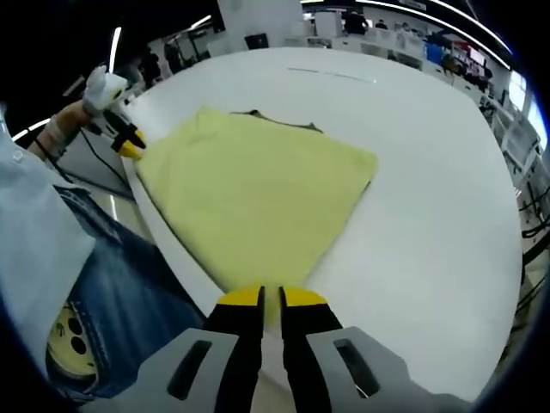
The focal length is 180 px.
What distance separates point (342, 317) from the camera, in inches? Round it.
4 inches
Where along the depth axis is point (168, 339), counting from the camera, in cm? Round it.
12 centimetres
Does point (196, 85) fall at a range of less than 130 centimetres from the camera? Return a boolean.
true
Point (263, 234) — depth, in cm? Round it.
17 centimetres
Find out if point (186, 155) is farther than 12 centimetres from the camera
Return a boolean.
true
